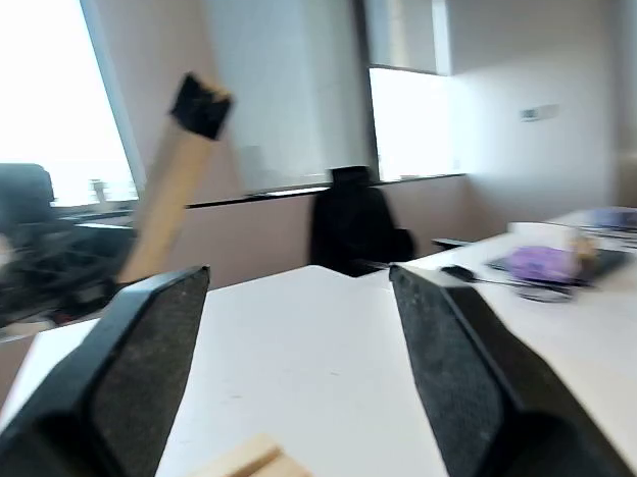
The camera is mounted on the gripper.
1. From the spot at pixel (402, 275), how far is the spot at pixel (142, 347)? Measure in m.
0.070
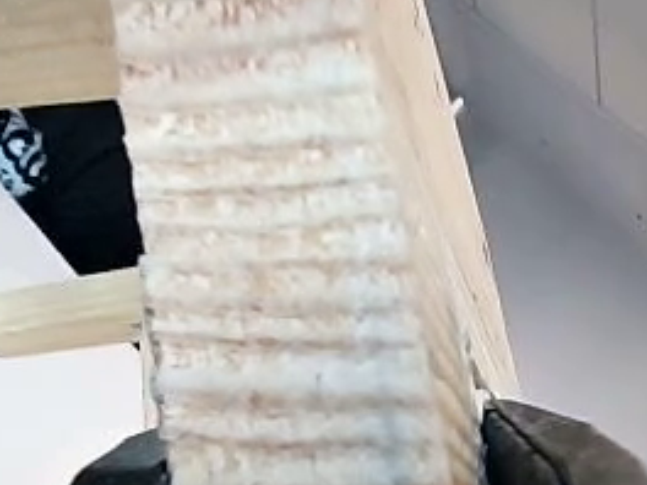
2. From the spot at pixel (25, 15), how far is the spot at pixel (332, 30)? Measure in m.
0.067
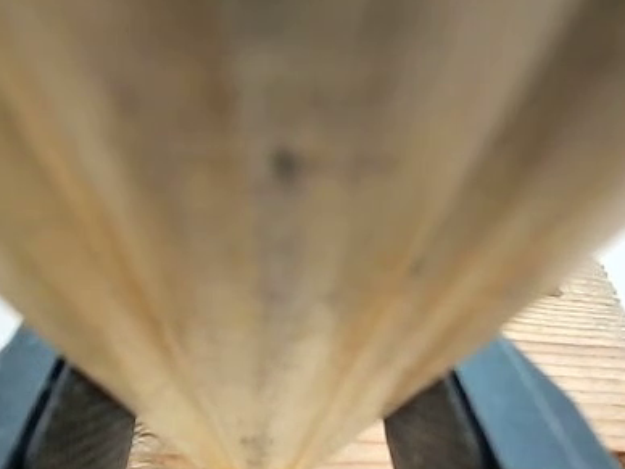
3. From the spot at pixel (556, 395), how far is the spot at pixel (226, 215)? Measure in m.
0.051
